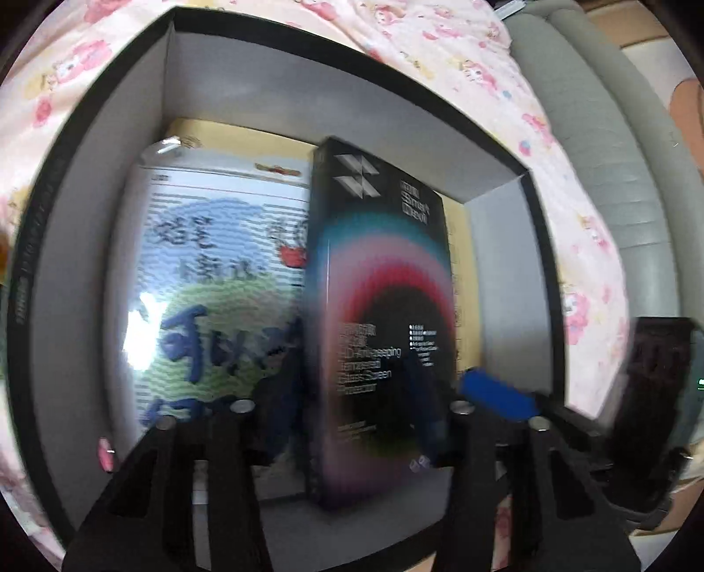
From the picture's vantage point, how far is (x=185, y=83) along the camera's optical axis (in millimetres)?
88

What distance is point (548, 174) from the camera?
1.046 feet

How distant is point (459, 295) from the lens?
214 millimetres

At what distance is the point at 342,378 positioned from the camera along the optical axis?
10.6 cm

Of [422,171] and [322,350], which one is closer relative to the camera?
[322,350]

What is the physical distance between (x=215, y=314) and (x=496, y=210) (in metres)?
0.252

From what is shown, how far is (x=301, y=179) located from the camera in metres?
0.138

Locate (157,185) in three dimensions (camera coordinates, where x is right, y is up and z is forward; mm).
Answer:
(-90, 48, 97)

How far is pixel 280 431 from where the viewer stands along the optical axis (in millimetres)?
77

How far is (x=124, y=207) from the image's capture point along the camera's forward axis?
0.282ft

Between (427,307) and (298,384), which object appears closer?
(298,384)

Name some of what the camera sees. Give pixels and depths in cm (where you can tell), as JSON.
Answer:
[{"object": "black cardboard container", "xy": [53, 247]}, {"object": "screen protector pack", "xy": [379, 286], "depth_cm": 12.3}, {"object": "black screen-protector box", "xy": [379, 308], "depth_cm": 12.2}, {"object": "blue-and-green illustrated packet", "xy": [211, 299], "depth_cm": 10.4}]

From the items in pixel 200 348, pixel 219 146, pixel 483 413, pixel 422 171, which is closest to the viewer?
pixel 483 413

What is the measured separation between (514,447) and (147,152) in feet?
0.648

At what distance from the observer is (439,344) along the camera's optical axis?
141 millimetres

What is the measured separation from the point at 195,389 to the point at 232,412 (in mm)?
36

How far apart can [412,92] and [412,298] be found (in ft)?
0.365

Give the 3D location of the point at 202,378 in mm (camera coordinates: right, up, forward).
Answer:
(-61, -37, 97)
